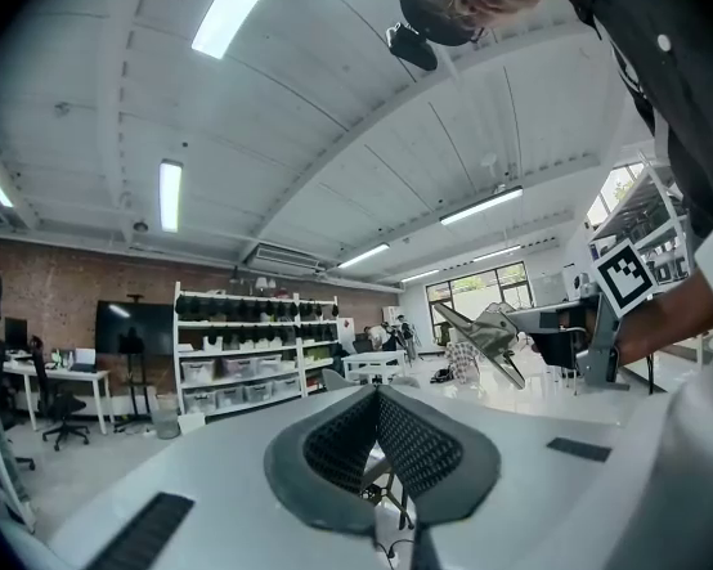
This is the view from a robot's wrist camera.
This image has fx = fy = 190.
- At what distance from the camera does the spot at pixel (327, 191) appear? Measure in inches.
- Approximately 93.2 in
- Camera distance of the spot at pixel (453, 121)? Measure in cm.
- Approximately 139.5 cm
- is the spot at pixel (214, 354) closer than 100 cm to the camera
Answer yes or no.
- No
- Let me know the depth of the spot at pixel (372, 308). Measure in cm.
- Approximately 605.0 cm
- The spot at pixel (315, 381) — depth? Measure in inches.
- Approximately 141.5 in
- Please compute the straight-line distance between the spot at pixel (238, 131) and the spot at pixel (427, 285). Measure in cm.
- Approximately 601.4 cm
